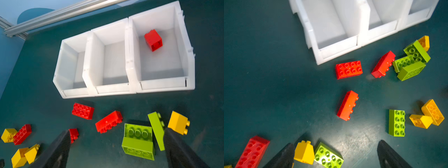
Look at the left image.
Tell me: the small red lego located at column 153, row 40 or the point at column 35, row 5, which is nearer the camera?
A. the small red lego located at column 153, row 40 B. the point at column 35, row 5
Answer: A
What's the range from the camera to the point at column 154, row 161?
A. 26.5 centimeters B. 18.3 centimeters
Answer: A
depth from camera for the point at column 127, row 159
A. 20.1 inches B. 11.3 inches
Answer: B
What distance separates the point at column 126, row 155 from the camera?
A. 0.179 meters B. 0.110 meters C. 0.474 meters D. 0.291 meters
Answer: D
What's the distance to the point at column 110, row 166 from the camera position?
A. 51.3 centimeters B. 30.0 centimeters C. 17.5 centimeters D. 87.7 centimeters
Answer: B
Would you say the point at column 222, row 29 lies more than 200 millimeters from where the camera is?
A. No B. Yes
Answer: B
